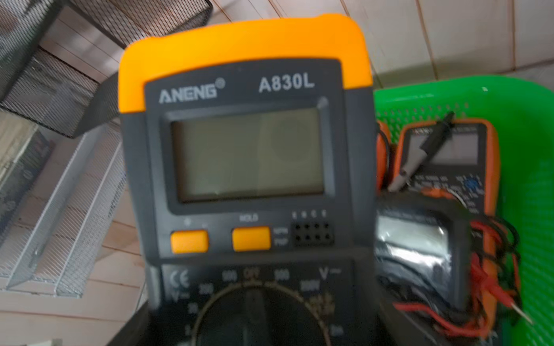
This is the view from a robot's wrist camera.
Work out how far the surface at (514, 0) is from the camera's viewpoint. 27 centimeters.
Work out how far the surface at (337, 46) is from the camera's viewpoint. 7 centimeters.
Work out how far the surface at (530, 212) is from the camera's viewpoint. 22 centimeters.
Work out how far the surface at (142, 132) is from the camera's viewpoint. 7 centimeters.
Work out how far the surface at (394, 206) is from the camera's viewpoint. 20 centimeters.
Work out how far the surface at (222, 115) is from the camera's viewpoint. 7 centimeters.
